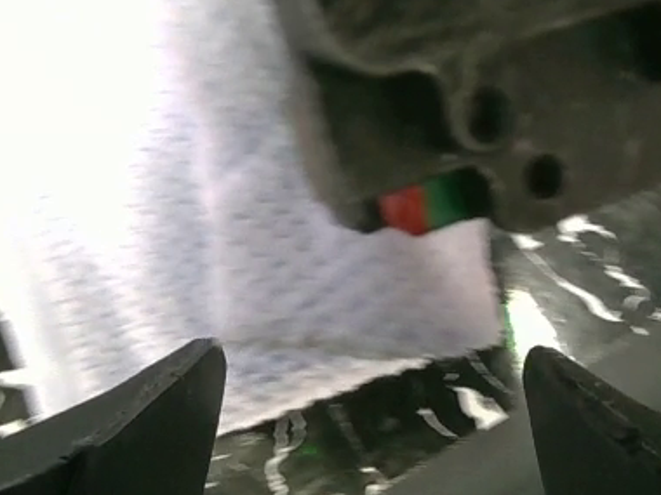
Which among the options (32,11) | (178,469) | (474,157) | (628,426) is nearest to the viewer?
(474,157)

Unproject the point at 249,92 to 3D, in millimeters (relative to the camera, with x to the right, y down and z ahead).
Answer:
(-15, -30, 133)

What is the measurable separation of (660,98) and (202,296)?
0.12 metres

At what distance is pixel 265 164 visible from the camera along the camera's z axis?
0.440ft

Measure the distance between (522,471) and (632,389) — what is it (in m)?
0.04

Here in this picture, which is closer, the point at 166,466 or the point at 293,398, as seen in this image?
the point at 166,466

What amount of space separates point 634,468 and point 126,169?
126 mm

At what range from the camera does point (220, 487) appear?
18.5 cm

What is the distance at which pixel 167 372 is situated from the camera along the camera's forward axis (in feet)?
0.41

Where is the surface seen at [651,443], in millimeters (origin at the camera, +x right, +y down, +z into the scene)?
(43, 26, 87)

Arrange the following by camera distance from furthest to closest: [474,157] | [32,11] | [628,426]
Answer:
[32,11], [628,426], [474,157]

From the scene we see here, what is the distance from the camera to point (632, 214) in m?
0.17

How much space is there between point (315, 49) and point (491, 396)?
0.493 ft

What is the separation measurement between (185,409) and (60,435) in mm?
33

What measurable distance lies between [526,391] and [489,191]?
131 mm

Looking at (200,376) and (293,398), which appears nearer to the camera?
(200,376)

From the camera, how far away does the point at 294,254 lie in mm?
147

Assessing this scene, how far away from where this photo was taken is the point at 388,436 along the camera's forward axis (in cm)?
18.0

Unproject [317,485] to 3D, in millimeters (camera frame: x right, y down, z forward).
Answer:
(-4, 65, 182)

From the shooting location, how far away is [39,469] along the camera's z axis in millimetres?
79

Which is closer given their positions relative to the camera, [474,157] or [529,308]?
[474,157]

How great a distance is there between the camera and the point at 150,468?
105 millimetres

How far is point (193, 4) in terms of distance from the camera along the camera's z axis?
0.13 m
